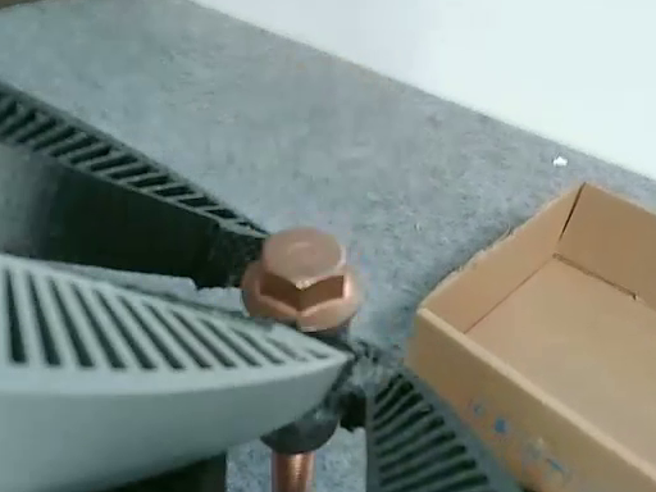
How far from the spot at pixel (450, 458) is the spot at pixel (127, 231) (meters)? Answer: 0.068 m
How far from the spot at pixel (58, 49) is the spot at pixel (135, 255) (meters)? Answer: 0.517 m
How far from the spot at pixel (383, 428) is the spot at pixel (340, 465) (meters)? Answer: 0.142 m
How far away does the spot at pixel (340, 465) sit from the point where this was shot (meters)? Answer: 0.228 m
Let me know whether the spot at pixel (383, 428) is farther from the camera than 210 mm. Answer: Nope
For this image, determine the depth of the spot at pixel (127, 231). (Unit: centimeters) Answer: 10.6 cm
